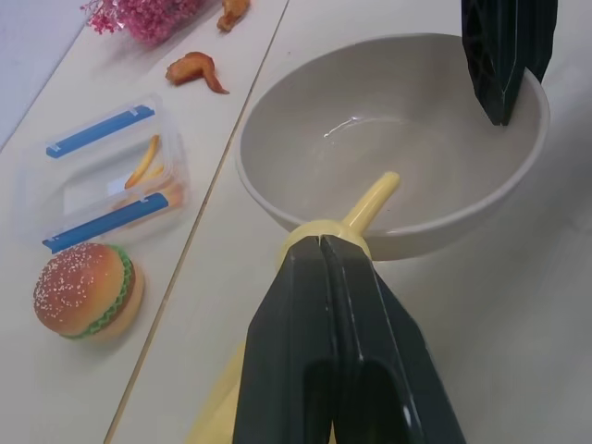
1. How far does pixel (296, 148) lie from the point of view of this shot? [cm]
Approx. 21.5 centimetres
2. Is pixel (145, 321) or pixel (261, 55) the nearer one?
Pixel (145, 321)
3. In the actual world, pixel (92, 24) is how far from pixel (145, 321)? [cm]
Approx. 51.9 centimetres
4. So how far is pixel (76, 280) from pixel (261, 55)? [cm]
Approx. 36.0 centimetres
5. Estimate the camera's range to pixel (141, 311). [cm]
Approx. 35.3 centimetres
